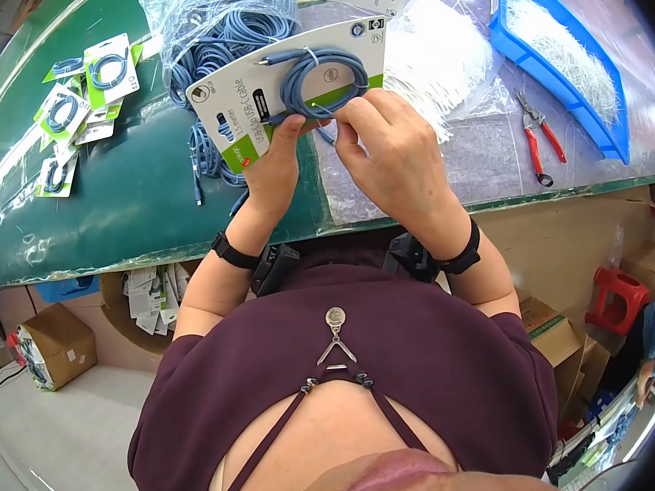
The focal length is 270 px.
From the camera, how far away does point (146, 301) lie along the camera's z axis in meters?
0.841

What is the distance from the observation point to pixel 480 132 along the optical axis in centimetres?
34.9

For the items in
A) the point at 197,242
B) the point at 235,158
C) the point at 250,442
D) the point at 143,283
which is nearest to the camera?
the point at 250,442

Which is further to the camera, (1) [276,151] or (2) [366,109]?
(1) [276,151]

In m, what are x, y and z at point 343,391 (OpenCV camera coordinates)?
(0.016, 0.111, 0.183)

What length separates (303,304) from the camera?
25.8cm

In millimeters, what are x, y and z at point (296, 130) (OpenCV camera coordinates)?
(-25, -101, 220)

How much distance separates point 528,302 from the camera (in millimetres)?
1083

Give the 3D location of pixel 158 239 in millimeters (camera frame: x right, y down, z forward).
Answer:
(-292, -10, 402)

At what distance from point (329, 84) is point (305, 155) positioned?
0.544 ft

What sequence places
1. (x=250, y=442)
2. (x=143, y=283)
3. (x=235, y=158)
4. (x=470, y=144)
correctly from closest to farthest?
1. (x=250, y=442)
2. (x=235, y=158)
3. (x=470, y=144)
4. (x=143, y=283)

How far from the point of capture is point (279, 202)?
265 millimetres

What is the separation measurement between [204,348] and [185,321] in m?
0.120

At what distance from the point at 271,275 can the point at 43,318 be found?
6.565 feet

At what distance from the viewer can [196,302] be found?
325 mm

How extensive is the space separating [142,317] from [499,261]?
1.118m

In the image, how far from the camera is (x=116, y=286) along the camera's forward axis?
0.822 metres

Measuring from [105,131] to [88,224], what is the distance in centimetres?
20.7

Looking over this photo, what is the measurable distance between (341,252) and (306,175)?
125 millimetres

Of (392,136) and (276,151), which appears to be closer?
(392,136)

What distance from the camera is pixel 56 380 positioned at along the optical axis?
844 millimetres

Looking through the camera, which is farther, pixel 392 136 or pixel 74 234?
pixel 74 234

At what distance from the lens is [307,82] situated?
0.199 meters
